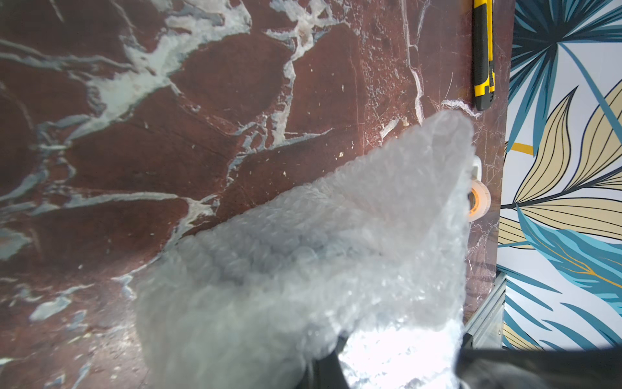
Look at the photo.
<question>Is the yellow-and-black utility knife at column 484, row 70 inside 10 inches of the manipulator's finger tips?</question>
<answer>No.</answer>
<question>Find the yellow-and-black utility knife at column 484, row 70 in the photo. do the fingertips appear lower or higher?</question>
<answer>Lower.</answer>
